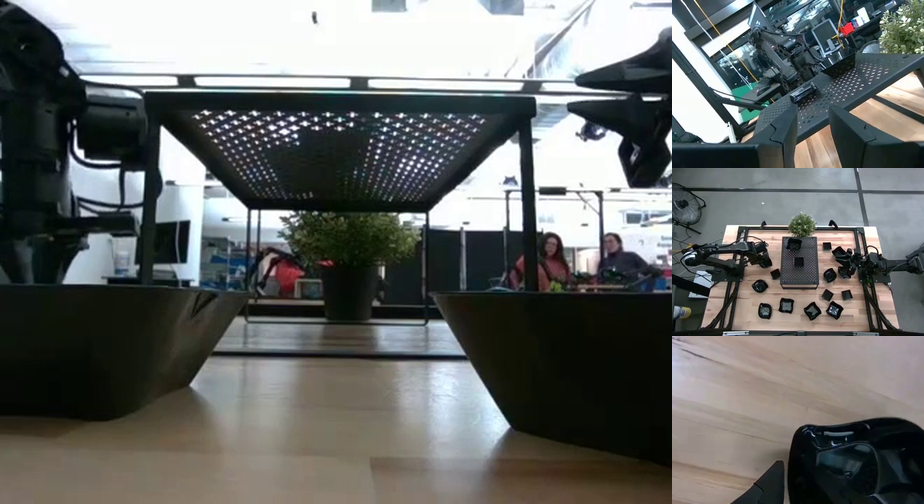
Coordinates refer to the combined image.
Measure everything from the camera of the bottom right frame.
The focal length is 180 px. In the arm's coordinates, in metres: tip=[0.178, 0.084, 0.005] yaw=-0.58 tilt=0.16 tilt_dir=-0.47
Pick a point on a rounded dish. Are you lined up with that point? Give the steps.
Rounded dish: pixel (862, 468)
Going straight down, the gripper lands at: (795, 468)
Offset right in the picture ≈ 0.046 m
Offset up in the picture ≈ -0.005 m
Picture right, in the arm's axes = (cos(yaw), sin(yaw)) = (cos(-0.58), sin(-0.58)) = (0.836, -0.548)
Picture up, in the arm's axes = (-sin(yaw), cos(yaw)) = (0.548, 0.836)
Move = offset right × picture right + offset up × picture up = 0.046 × (0.836, -0.548) + (-0.005) × (0.548, 0.836) = (0.036, -0.029) m
Goal = tip + move = (0.178, 0.084) + (0.036, -0.029) = (0.214, 0.055) m
Length of the move = √(0.036² + (-0.029)²) = 0.046 m
Lined up (within 0.02 m)? 0.046 ≥ 0.02, so no
